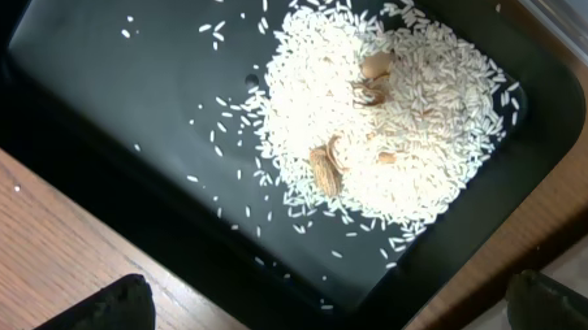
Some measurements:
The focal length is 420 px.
For alignment with the black tray @ <70, 91>, what lateral step should the arm take, in mm? A rough figure will do. Answer: About 145 millimeters left.
How far ahead of the fingertips is the black tray @ <70, 91>, measured along the gripper's pointing direction, in mm? A rough figure will do. Answer: Close to 157 millimeters.
